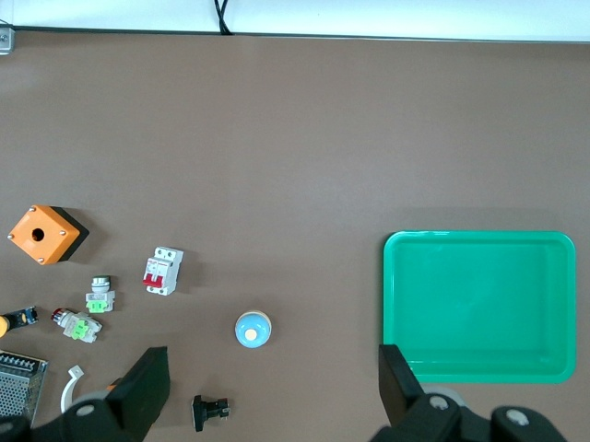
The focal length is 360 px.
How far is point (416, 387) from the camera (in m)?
0.12
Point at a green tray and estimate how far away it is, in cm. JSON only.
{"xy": [480, 303], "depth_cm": 64.2}
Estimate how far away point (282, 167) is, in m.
0.65
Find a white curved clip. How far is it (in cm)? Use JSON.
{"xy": [76, 373], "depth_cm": 63.8}
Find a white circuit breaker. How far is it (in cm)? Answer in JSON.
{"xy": [160, 273], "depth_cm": 58.5}
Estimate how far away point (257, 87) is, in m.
0.65
